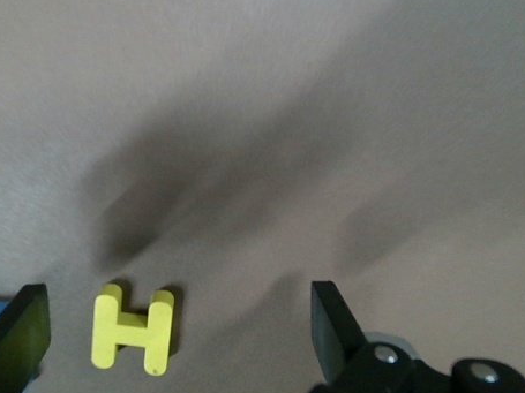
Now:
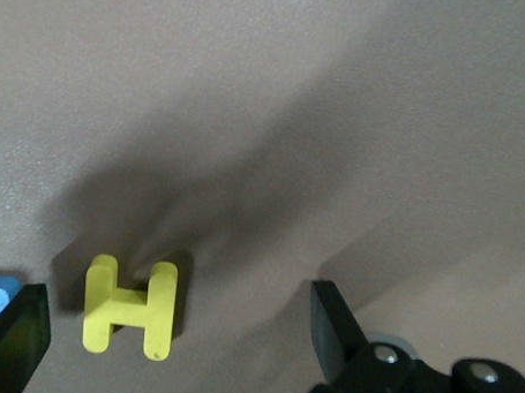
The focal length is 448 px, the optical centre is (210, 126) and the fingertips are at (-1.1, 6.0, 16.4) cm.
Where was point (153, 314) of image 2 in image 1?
[152, 336]
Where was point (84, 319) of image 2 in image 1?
[93, 340]
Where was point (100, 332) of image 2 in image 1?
[107, 351]
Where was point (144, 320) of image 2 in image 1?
[145, 341]
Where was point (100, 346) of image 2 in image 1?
[107, 363]
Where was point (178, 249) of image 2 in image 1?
[175, 278]
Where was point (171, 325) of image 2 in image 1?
[168, 344]
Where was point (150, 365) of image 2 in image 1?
[149, 379]
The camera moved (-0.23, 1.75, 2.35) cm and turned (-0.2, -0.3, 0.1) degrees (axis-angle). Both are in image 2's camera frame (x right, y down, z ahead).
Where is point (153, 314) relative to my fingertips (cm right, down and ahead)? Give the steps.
Match in image 1: (152, 336)
Lens distortion: small
Corrected for the turn = (152, 336) rotated by (0.2, 0.3, -0.1) degrees = (155, 334)
Shift in y = 334 - 314 = 20 px
Pixels from centre = 334 - 126 = 208 px
Depth = (focal length * move down - pixels from centre * move ahead) / shift = (448 * 1.75 - 208 * 2.35) / 20 = (784 - 488.8) / 20 = 295.2 / 20 = 14.8 cm
Right of the camera = (x - centre x) * depth / focal length = (153 - 210) * 14.8 / 448 = -1.9 cm
Down from the camera = (y - centre y) * depth / focal length = (314 - 126) * 14.8 / 448 = 6.2 cm
Offset = (right, down, depth) - fingertips = (-1.9, 6.2, 14.8) - (-1.1, 6.0, 16.4) = (-0.8, 0.2, -1.6) cm
Is that point where the fingertips would close? yes
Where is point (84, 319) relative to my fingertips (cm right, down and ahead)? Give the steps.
Match in image 1: (93, 340)
Lens distortion: small
Corrected for the turn = (93, 340) rotated by (0.2, 0.3, -0.1) degrees = (96, 338)
Shift in y = 338 - 319 = 19 px
Pixels from centre = 338 - 126 = 212 px
Depth = (focal length * move down - pixels from centre * move ahead) / shift = (448 * 1.75 - 212 * 2.35) / 19 = (784 - 498.2) / 19 = 285.8 / 19 = 15.0 cm
Right of the camera = (x - centre x) * depth / focal length = (84 - 210) * 15.0 / 448 = -4.2 cm
Down from the camera = (y - centre y) * depth / focal length = (319 - 126) * 15.0 / 448 = 6.5 cm
Offset = (right, down, depth) - fingertips = (-4.2, 6.5, 15.0) - (-1.1, 6.0, 16.4) = (-3.1, 0.5, -1.4) cm
Is that point where the fingertips would close? maybe
